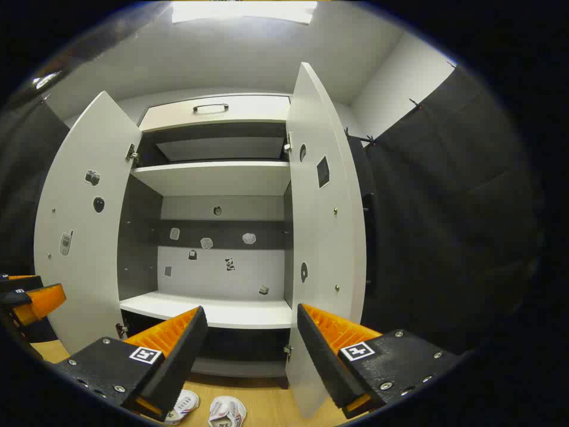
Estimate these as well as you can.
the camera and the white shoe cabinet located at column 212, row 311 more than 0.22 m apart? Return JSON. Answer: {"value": true}
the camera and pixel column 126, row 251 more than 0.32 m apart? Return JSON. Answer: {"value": true}
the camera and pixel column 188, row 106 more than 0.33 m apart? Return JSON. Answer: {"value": true}
